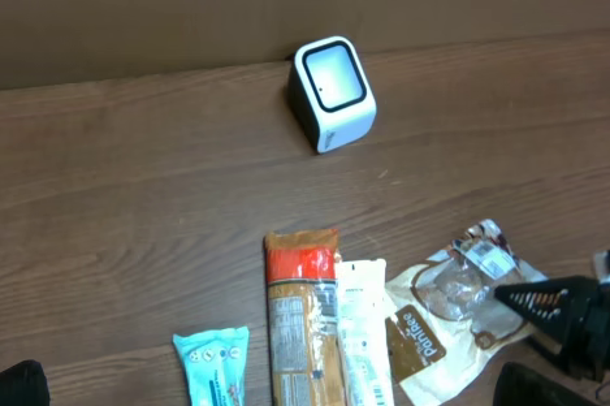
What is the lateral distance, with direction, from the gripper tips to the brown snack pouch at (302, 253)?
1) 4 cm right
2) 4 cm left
1) 4 cm right
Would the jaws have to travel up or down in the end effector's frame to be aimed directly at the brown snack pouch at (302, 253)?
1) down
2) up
1) down
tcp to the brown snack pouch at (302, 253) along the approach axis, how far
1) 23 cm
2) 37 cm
2) 37 cm
